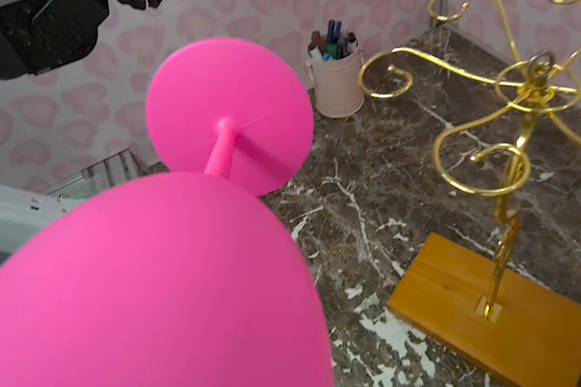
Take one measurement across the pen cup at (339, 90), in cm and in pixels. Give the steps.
Physical size: about 10.5 cm
Opposite edges: (334, 60), (344, 117)
Size in the image = sqrt((344 - 334)^2 + (117 - 60)^2) = 58 px
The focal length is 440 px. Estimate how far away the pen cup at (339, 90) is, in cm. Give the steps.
Depth = focal length * physical size / size in the image = 440 * 10.5 / 58 = 79.7 cm
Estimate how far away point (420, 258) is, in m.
0.581
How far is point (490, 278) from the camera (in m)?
0.539
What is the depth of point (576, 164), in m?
0.678
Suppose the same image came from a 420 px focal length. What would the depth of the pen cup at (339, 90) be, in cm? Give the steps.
Depth = focal length * physical size / size in the image = 420 * 10.5 / 58 = 76.0 cm
